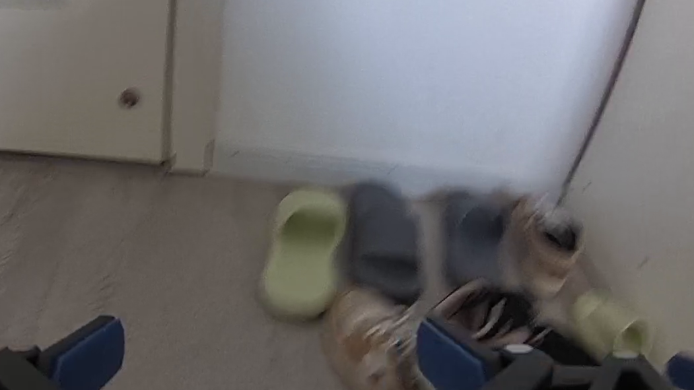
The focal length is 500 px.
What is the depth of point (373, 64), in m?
0.758
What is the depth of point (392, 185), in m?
0.893
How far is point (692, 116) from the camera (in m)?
0.553
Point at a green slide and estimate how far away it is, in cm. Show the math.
Pixel: (304, 257)
Opposite edges: (268, 249), (336, 257)
Size in pixels = sqrt((336 - 268)^2 + (257 - 249)^2) = 68 px
Actual size: about 9.9 cm
Distance from the camera = focal length * actual size / size in pixels = 500 * 9.9 / 68 = 72.8 cm
